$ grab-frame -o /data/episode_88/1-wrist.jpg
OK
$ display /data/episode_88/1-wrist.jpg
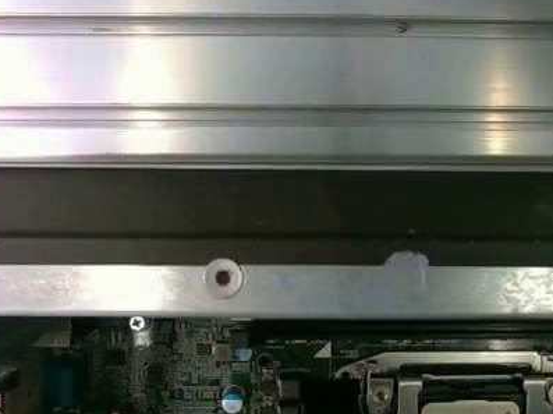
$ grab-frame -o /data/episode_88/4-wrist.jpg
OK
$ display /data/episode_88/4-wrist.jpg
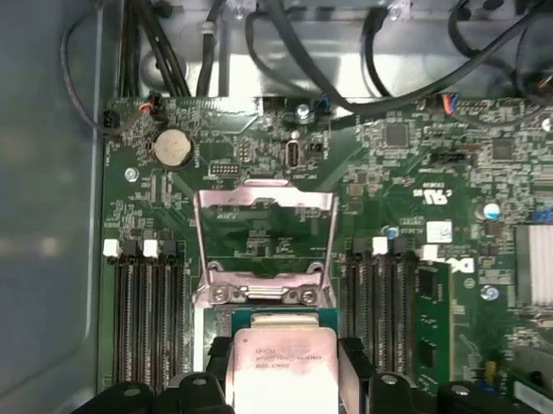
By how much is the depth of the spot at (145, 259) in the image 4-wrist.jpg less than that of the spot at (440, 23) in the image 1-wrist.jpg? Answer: 49 millimetres
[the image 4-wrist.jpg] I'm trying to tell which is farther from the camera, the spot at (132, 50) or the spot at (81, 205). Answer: the spot at (132, 50)
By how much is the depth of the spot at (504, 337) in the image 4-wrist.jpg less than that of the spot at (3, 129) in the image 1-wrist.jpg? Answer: 45 millimetres
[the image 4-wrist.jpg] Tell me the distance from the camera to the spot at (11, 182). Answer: about 134 millimetres
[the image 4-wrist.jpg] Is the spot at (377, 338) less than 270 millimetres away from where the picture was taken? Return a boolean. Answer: true
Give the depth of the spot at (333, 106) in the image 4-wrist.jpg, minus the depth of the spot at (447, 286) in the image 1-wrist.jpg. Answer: 140 millimetres
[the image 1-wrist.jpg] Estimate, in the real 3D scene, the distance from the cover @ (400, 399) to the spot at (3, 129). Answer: about 204 millimetres
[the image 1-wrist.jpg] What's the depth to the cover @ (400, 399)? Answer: about 212 millimetres
